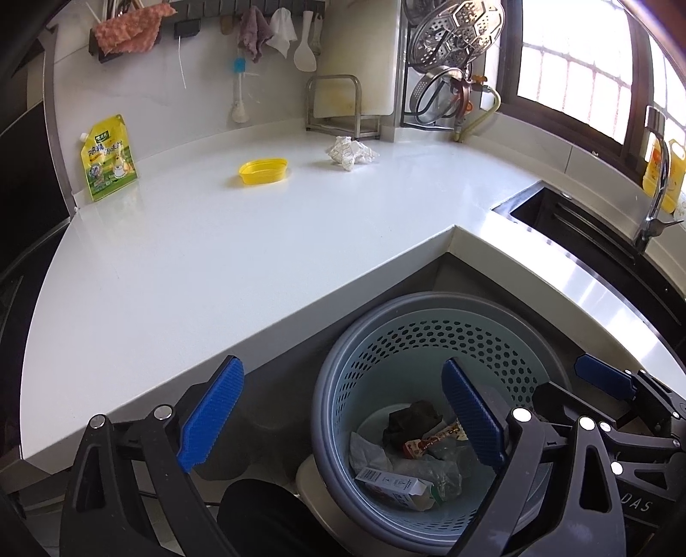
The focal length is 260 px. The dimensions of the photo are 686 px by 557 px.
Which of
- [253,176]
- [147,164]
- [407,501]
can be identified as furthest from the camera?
[147,164]

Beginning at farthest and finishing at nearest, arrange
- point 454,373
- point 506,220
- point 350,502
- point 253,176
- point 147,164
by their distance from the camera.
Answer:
point 147,164
point 253,176
point 506,220
point 350,502
point 454,373

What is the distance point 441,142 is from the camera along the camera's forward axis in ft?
2.16

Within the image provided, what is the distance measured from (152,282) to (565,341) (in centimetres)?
41.5

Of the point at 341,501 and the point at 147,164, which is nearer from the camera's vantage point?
the point at 341,501

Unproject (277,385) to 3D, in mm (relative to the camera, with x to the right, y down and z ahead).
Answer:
(-61, 92, 226)

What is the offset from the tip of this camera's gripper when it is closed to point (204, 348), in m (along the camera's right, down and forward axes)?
(-0.086, 0.004, 0.014)

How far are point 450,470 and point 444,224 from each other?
1.041 feet

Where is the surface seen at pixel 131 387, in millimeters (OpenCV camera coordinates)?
(-133, 63, 116)

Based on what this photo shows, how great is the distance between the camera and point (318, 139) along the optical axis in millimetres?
565

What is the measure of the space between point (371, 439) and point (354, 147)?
0.48m

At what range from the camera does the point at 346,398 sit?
27.7cm

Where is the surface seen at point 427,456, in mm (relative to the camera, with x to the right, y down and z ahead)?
(128, 258, 322)

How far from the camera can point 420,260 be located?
0.838 feet

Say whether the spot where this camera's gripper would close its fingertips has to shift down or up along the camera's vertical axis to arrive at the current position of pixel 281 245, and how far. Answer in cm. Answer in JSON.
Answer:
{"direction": "up", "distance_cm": 7.1}

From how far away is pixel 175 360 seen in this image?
0.444 feet

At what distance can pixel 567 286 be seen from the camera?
200mm

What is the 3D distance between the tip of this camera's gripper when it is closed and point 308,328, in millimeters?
67

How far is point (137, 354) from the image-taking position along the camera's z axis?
134 mm

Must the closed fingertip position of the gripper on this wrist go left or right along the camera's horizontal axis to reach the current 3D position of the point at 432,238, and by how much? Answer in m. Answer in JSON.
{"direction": "right", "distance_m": 0.089}

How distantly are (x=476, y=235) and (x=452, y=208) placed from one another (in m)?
0.06

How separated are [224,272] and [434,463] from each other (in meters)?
0.36

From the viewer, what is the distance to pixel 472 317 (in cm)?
28.5

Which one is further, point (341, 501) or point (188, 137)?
point (188, 137)

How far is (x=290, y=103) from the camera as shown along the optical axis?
0.60 meters

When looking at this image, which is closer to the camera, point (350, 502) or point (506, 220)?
point (350, 502)

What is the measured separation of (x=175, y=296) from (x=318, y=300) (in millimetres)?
114
